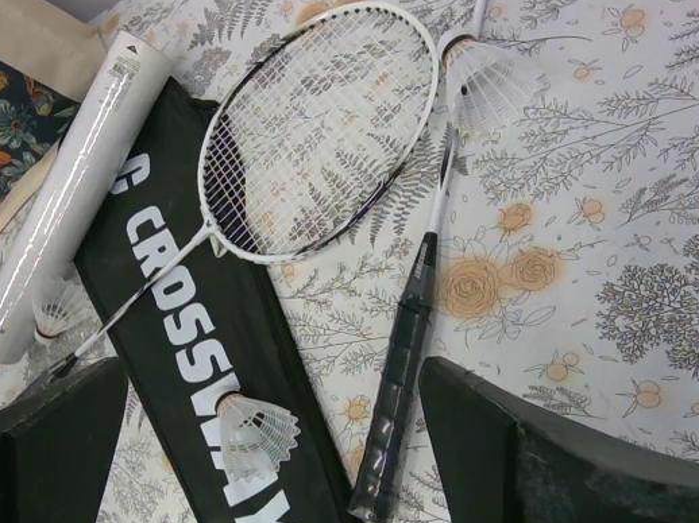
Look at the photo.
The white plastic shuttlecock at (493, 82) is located 0.34 meters from the end effector's fingertips.
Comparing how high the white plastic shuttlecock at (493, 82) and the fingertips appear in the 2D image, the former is higher.
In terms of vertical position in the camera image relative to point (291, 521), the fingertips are further up.
